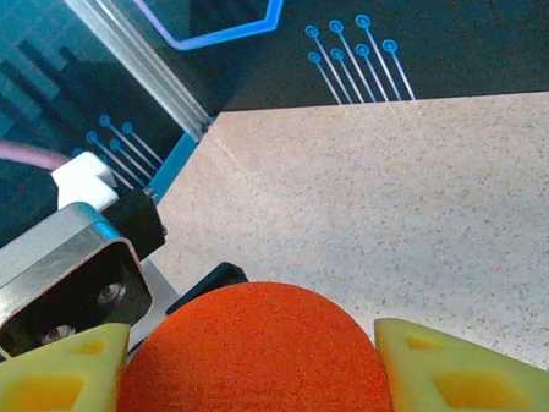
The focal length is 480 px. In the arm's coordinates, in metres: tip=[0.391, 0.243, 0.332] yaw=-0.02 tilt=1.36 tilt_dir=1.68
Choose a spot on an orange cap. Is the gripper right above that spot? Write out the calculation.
Orange cap: pixel (253, 374)
Where the gripper would land: (255, 348)
Offset right in the image ~ 0.004 m
Offset up in the image ~ -0.011 m
Image right, in the arm's axes = (cos(yaw), sin(yaw)) = (cos(-0.02), sin(-0.02)) = (1.000, -0.020)
Image up, in the arm's axes = (-sin(yaw), cos(yaw)) = (0.020, 1.000)
Move = offset right * image right + offset up * image up = 0.004 * (1.000, -0.020) + (-0.011) * (0.020, 1.000) = (0.004, -0.011) m
New position = tip + move = (0.391, 0.243) + (0.004, -0.011) = (0.395, 0.232) m
Length of the move = sqrt(0.004**2 + (-0.011)**2) = 0.012 m
Lined up (within 0.02 m)? 0.012 < 0.02, so yes
